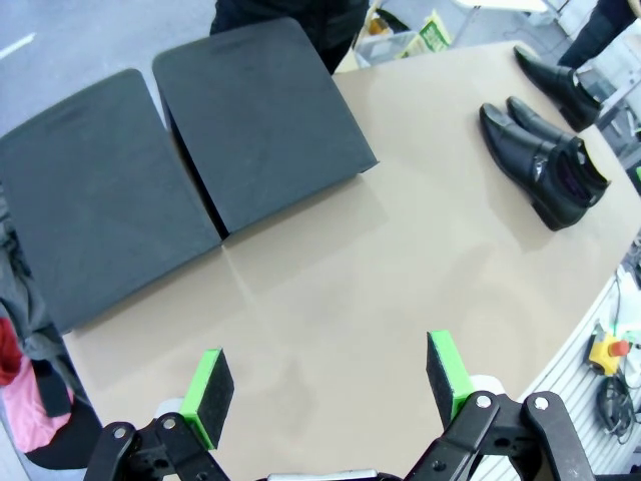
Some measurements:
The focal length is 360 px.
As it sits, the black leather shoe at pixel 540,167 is eighty-nine millimetres tall.
